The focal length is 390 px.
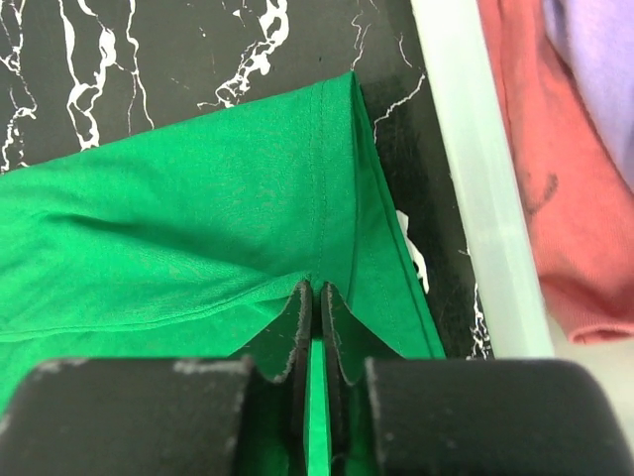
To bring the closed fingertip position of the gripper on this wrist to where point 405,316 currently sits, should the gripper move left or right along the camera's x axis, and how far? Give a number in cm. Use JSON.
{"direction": "right", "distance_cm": 4.6}

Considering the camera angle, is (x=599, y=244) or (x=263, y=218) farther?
(x=263, y=218)

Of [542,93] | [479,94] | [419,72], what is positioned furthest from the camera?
[419,72]

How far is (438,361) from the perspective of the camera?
0.036 meters

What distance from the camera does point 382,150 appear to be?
20.0 cm

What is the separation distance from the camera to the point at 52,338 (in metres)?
0.264

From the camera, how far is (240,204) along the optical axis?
21.3cm

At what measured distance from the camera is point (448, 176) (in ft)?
0.636

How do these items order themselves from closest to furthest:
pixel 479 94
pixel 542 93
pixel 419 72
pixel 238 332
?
pixel 479 94, pixel 542 93, pixel 419 72, pixel 238 332

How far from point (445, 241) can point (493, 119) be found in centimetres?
11.4

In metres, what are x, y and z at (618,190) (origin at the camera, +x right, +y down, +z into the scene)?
(0.098, -0.017, 0.126)

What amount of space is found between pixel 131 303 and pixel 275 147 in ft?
0.426

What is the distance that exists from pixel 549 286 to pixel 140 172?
214 mm

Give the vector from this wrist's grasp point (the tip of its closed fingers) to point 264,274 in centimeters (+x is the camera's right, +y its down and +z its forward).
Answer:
(-2.9, -0.2, 6.1)

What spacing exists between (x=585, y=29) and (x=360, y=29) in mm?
109

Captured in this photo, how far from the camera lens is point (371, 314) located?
8.09 inches

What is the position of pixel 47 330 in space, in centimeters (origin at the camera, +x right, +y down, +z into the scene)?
(-18.6, 6.0, 26.0)

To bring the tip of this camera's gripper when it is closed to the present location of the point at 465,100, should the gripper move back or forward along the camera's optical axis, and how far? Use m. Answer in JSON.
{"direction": "back", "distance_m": 0.058}

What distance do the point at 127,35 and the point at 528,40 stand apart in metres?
0.215

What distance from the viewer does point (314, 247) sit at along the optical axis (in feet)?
0.662

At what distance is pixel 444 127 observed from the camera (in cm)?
9.3

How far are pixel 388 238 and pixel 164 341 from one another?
5.92 inches

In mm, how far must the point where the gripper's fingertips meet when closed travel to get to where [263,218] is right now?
75

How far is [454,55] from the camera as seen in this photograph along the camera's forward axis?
3.57 inches

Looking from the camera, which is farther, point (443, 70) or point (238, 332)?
point (238, 332)

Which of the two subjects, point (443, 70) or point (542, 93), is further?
point (542, 93)

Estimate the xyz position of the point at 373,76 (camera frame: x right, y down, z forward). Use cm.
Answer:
(2.7, -8.4, 19.6)
